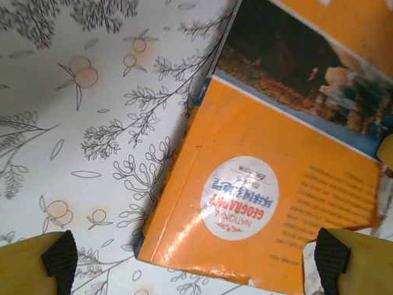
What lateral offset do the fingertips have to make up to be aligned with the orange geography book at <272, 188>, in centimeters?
Roughly 4.7cm right for the orange geography book at <272, 188>.
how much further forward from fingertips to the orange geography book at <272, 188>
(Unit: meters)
0.077m more.
